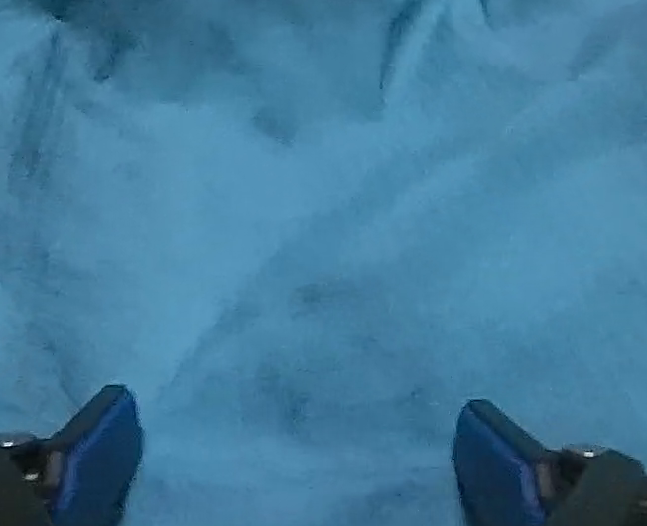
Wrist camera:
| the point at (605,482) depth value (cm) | 9.6 |
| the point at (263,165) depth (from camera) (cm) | 25.5 |
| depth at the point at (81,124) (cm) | 25.9 |
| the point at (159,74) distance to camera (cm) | 28.1 |
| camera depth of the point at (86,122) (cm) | 26.1 |
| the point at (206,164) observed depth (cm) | 25.3 |
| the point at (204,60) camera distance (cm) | 28.1 |
